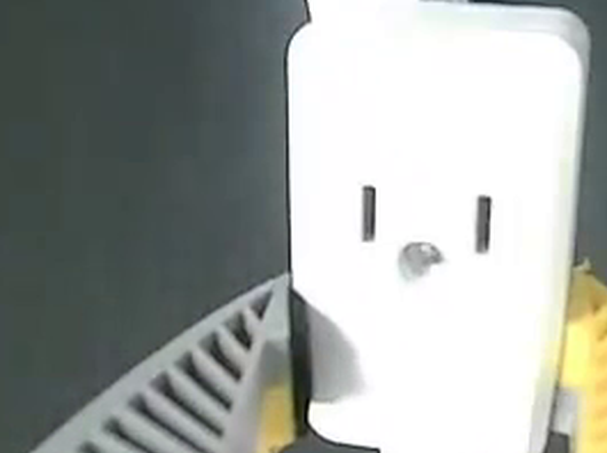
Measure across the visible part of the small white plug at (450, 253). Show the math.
Physical size: about 3.2 cm
Endpoints: (292, 253), (571, 253)
Size in the image = 571 - 292 = 279 px
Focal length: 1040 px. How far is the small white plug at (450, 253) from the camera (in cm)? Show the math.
Distance = focal length * physical size / size in the image = 1040 * 3.2 / 279 = 11.9 cm
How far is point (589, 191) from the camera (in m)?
0.194
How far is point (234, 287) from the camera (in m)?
0.235
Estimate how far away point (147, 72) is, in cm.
23.3
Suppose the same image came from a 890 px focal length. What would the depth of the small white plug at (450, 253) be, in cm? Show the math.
Distance = focal length * physical size / size in the image = 890 * 3.2 / 279 = 10.2 cm
